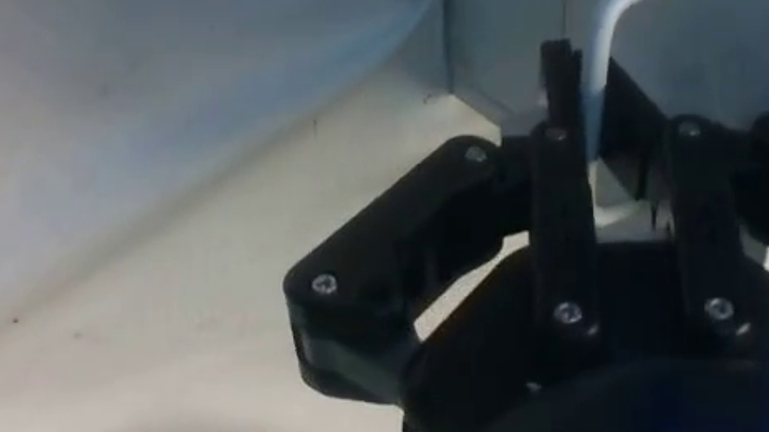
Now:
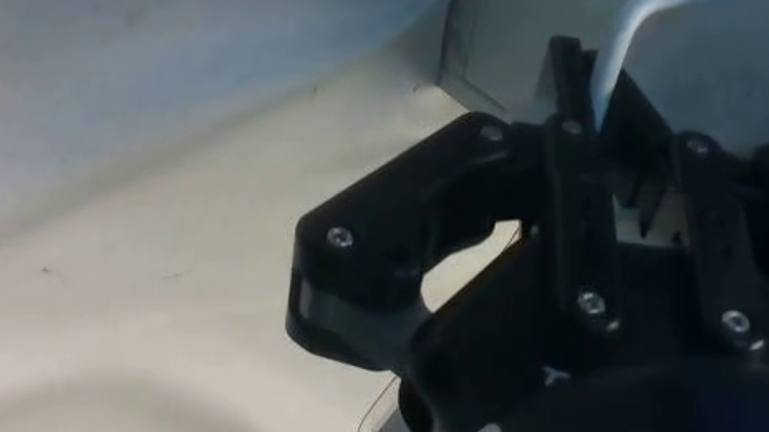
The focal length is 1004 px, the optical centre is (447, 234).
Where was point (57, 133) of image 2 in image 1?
[55, 208]
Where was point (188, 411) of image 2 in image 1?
out of view
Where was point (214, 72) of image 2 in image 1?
[202, 124]
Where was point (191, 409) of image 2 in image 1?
out of view
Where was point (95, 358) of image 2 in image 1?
[147, 409]
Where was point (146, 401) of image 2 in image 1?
out of view
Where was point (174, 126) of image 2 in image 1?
[173, 182]
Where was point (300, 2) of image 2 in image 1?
[278, 41]
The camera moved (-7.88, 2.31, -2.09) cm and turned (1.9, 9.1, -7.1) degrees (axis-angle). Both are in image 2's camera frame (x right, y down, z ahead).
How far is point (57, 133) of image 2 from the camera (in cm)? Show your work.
Match in image 1: (55, 208)
Lens distortion: small
With the camera's turn undone = (55, 208) rotated by (-1.9, -9.1, 7.1) degrees = (-137, 178)
Shift in x = -137 − 57 = -194 px
Pixels from centre = -137 − 447 = -584 px
Depth = (focal length × move right − pixels from centre × move ahead) / shift = (1004 × (-7.88) − (-584) × (-2.09)) / (-194) = (-7911.52 − 1220.56) / (-194) = -9132.08 / (-194) = 47.1 cm
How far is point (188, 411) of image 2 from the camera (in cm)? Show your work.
Match in image 1: out of view, so can't triangulate
Estimated depth ≈ 64.3 cm
